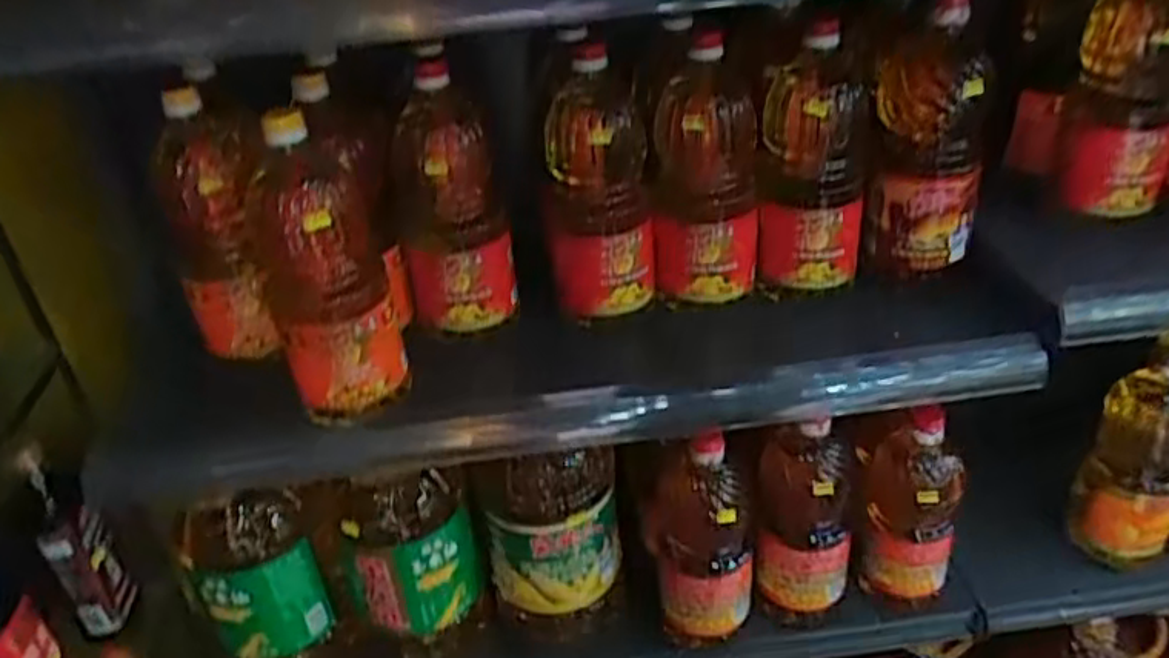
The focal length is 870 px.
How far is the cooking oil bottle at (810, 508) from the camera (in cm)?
94.8
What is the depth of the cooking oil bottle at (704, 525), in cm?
96.3
